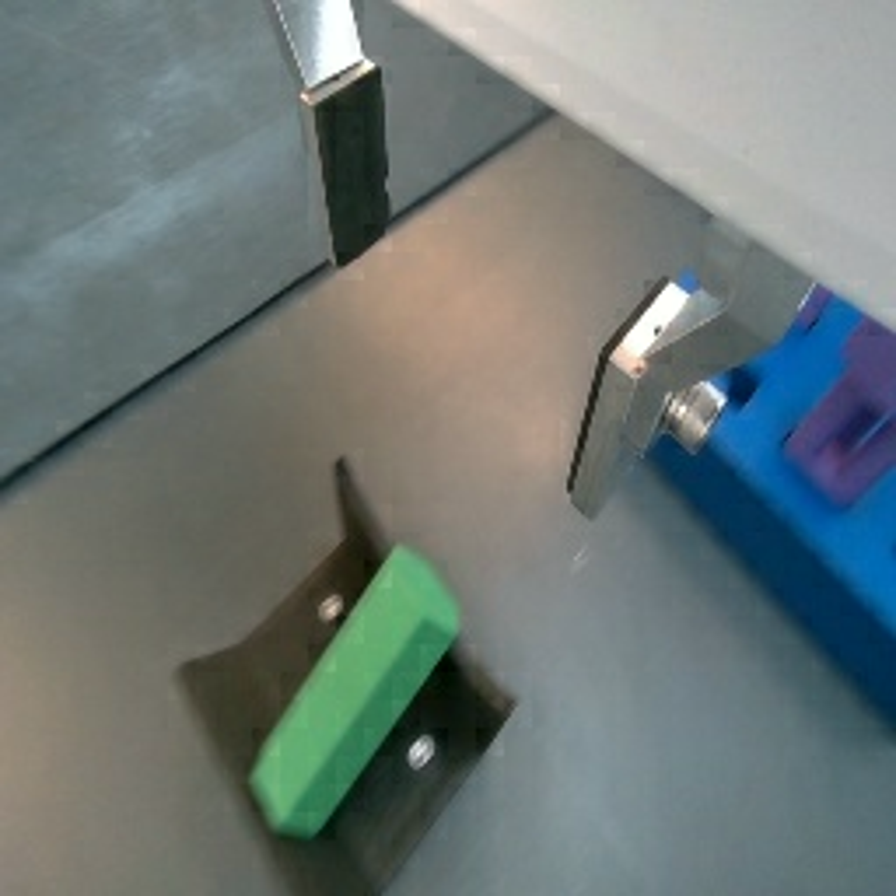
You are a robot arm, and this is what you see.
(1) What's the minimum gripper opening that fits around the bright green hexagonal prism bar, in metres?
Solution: 0.038m
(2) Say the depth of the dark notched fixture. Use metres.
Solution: 0.291m
